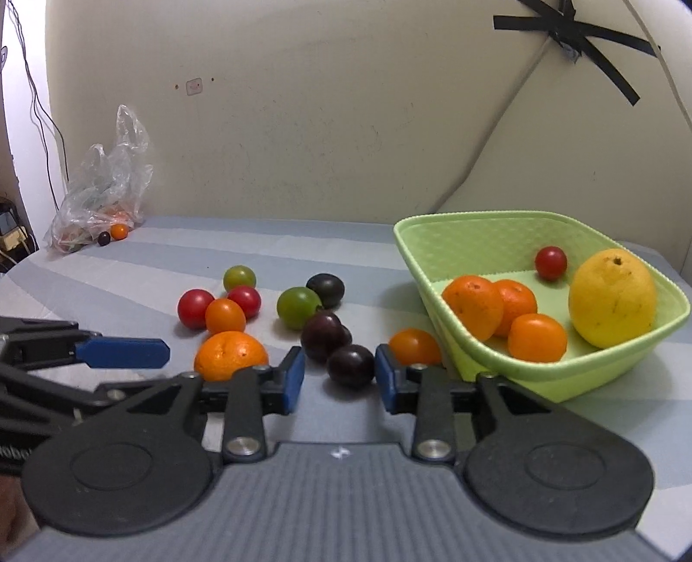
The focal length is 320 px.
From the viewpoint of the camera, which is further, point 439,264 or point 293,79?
point 293,79

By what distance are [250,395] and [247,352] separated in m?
0.08

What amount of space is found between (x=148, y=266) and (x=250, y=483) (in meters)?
0.37

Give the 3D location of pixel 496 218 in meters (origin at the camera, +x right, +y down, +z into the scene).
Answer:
(0.132, -0.049, 0.244)

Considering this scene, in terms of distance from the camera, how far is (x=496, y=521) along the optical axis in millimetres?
34

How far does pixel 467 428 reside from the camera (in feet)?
0.41

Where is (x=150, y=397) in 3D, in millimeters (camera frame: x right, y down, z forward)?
(-51, 33, 73)

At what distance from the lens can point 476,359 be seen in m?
0.11

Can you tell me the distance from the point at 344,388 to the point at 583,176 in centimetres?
36.1

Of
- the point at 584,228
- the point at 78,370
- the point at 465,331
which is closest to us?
the point at 465,331

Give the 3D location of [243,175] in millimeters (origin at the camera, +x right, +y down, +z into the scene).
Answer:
(-140, -151, 444)

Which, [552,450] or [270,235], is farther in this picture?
[270,235]

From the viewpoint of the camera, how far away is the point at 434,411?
72mm

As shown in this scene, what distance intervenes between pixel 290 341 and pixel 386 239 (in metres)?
0.19

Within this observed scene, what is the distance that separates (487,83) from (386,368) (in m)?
0.33

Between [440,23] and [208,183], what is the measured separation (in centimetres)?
40.4

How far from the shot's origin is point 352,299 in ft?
0.80

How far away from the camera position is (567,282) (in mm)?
227

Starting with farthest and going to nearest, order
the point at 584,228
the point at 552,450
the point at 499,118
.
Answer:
the point at 499,118 > the point at 584,228 > the point at 552,450

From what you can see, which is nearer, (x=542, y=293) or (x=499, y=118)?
(x=542, y=293)

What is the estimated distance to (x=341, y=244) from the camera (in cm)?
34.7

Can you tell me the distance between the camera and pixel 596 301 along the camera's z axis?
0.460 ft

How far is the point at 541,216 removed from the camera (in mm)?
242
